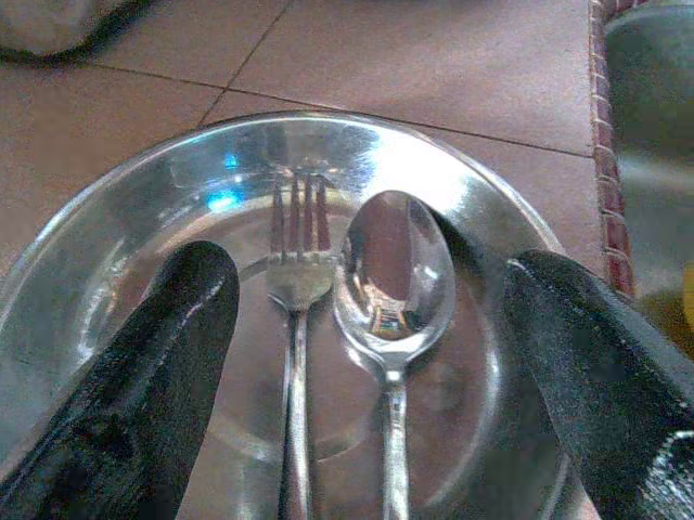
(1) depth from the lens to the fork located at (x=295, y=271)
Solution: 5.9 inches
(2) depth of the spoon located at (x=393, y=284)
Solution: 5.5 inches
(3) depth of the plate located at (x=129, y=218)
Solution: 6.2 inches
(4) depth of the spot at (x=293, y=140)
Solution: 6.6 inches
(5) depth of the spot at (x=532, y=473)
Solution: 4.3 inches
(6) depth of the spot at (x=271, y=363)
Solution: 5.4 inches
